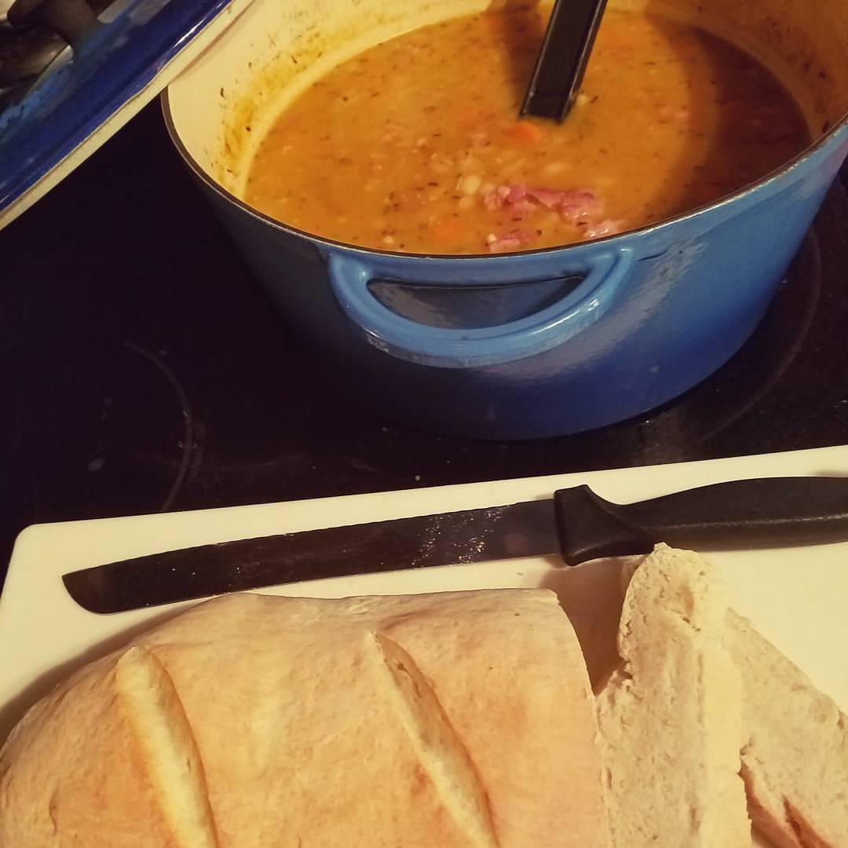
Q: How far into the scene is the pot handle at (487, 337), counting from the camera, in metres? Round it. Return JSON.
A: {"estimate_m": 0.50}
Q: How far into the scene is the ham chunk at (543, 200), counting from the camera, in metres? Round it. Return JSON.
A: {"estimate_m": 0.59}
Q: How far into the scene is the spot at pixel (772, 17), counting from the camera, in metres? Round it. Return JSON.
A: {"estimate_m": 0.64}
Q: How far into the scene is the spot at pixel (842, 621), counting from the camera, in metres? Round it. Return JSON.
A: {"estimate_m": 0.53}
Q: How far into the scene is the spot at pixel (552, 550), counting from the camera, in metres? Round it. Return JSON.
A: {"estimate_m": 0.55}
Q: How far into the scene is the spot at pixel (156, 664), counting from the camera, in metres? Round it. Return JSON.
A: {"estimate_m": 0.51}
